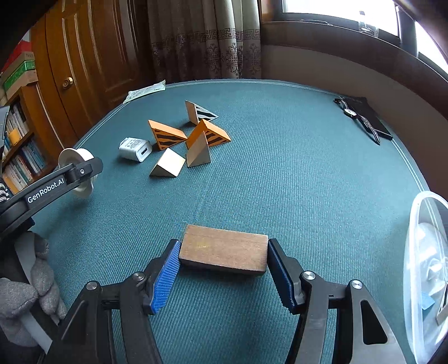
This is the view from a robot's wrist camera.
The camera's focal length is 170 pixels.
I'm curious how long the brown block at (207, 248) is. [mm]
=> 58
